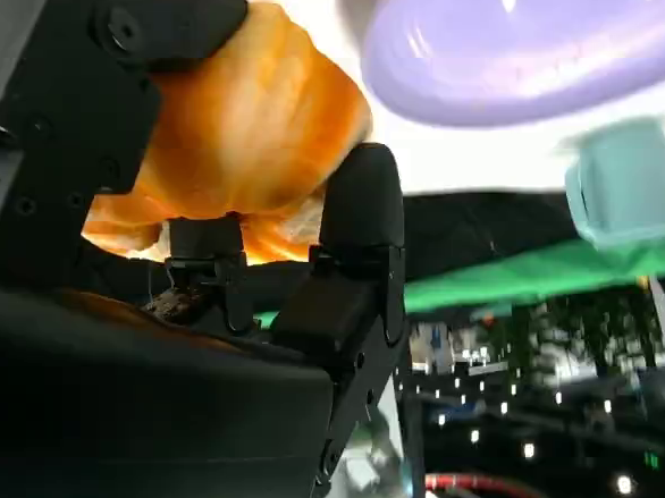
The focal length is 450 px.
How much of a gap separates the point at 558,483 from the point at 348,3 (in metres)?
4.801

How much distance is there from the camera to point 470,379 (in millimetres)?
4676

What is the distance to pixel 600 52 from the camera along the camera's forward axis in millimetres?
240

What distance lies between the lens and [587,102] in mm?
260

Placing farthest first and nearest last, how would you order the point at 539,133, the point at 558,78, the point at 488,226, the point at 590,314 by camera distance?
the point at 590,314, the point at 488,226, the point at 539,133, the point at 558,78

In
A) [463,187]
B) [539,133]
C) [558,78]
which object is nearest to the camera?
[558,78]

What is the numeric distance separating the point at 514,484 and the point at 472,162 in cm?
454.8

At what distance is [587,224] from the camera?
0.376 metres

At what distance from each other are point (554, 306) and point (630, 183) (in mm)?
4385

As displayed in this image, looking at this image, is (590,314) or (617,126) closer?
(617,126)

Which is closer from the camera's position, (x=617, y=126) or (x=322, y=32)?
(x=322, y=32)

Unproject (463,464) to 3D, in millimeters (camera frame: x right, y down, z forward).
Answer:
(1362, 2244, 4525)

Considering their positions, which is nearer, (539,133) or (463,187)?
(539,133)

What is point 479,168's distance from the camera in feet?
1.337

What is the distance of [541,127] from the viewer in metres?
0.342

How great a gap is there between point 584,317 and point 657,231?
172.69 inches

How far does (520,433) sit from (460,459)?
67.9cm

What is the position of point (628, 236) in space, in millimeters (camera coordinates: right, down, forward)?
(245, -10, 365)

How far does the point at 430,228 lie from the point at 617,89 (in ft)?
1.869

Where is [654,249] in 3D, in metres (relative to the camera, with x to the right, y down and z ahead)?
(0.708, 0.000, 0.966)

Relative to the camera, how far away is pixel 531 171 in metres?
0.441

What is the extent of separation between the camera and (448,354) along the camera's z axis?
476.7 cm

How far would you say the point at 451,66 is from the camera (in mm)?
224
